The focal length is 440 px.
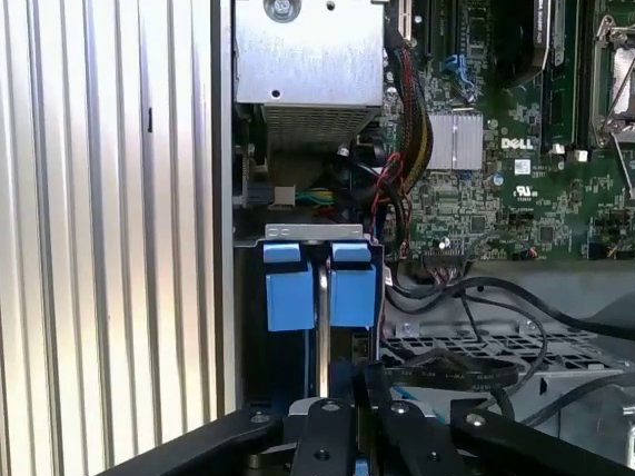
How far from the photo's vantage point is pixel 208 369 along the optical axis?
0.345 meters

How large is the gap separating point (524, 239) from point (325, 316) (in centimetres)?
21.9

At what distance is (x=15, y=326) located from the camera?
0.328 metres

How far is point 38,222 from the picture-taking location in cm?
32.7

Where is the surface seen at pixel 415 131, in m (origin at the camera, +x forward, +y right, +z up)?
(0.268, 0.059, 0.064)

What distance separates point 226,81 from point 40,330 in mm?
267

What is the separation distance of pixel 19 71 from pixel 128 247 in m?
0.150

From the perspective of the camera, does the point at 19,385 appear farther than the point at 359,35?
Yes

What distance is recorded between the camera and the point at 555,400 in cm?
26.0

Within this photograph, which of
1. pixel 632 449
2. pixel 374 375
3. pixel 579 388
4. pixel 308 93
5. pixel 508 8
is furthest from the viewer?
pixel 508 8

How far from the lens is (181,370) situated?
1.125 feet

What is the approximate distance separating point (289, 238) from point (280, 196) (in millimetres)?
56

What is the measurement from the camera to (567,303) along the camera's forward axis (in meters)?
0.368

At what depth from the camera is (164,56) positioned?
33.8cm

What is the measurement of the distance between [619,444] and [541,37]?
23.5cm

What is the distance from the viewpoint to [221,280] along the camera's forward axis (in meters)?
0.183

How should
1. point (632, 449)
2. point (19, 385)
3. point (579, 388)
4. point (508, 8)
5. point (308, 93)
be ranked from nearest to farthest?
point (308, 93) → point (632, 449) → point (579, 388) → point (508, 8) → point (19, 385)

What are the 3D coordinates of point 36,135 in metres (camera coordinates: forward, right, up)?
(0.325, -0.208, 0.076)

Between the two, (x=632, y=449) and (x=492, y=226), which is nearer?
(x=632, y=449)

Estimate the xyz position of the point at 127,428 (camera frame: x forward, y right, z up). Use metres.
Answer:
(0.339, -0.149, -0.149)

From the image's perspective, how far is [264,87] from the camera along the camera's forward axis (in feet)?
0.597

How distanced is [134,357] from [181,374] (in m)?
0.039
